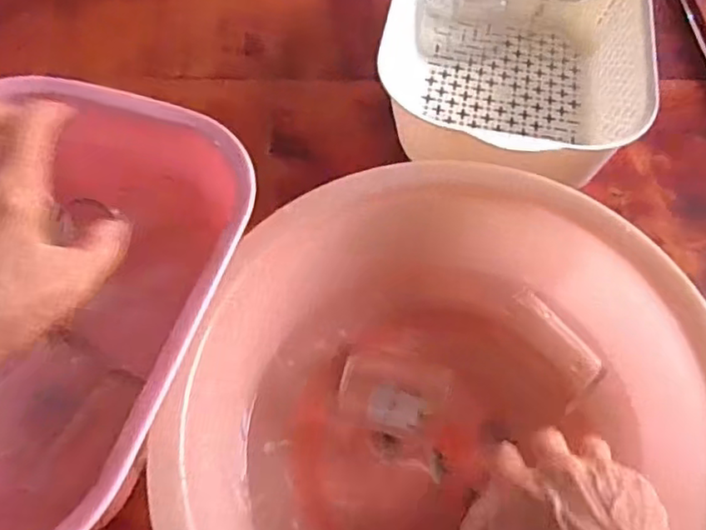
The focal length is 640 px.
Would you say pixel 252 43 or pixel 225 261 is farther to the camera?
pixel 252 43

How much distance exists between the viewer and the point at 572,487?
1.011ft

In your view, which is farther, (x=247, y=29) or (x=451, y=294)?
(x=247, y=29)

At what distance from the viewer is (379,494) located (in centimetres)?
43.0

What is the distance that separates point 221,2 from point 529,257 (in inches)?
17.31

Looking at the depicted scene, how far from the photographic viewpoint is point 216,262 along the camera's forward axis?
398 millimetres

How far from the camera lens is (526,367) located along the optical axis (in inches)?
17.66

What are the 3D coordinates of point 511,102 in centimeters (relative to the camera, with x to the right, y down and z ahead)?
(15.7, -15.9, 60.0)

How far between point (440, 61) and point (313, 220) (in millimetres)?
284

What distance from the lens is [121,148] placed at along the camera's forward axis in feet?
1.46

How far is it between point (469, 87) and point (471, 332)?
26.8cm

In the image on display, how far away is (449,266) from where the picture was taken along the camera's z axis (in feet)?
1.52

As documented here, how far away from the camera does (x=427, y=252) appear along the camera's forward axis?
1.505 ft

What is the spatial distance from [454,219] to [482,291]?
0.06 meters

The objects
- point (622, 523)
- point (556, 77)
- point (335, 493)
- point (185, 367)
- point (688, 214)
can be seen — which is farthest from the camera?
point (556, 77)

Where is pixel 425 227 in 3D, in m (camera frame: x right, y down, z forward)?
(0.054, -0.027, 0.449)

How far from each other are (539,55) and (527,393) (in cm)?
36.4

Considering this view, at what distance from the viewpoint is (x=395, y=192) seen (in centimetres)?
43.4

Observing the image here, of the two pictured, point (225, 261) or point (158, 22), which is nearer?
point (225, 261)

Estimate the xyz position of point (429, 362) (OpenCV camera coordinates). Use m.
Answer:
(0.059, 0.071, 0.471)

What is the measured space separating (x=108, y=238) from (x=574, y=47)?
50.1cm

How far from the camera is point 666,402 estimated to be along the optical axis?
1.299 ft

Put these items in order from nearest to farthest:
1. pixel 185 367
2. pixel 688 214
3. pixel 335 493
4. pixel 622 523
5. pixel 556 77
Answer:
pixel 622 523
pixel 185 367
pixel 335 493
pixel 688 214
pixel 556 77
